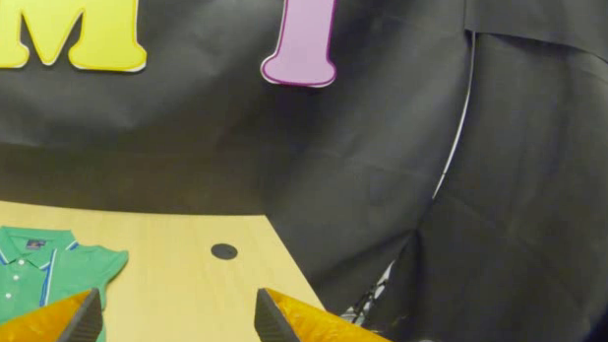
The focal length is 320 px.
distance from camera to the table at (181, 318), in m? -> It's roughly 0.389 m from the lens.
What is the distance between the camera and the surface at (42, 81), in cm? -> I'd say 39.2 cm.
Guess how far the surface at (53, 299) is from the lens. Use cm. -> Around 30.6 cm.
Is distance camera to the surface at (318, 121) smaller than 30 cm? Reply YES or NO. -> NO
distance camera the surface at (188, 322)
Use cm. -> Roughly 38.6 cm.
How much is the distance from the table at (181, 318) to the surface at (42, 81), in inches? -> 20.6 in
